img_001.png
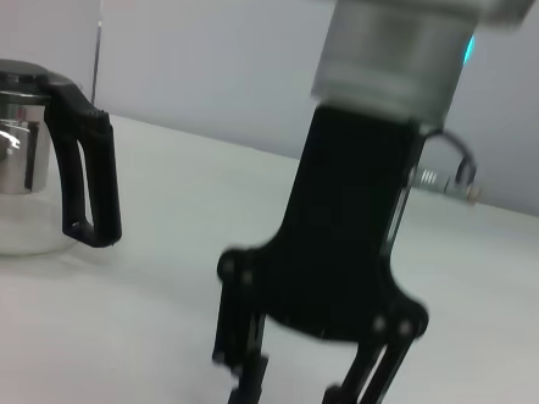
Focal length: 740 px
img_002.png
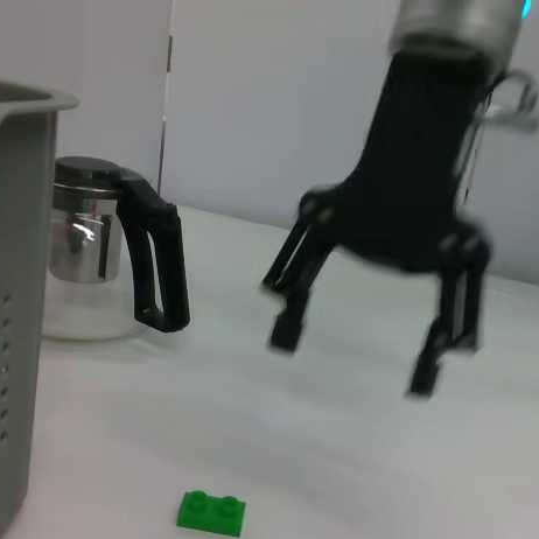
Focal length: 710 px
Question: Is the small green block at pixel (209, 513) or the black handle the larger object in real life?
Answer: the black handle

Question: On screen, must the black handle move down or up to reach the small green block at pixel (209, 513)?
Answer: down

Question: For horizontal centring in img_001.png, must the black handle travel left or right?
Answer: right

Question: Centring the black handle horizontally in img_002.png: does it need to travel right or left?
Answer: right

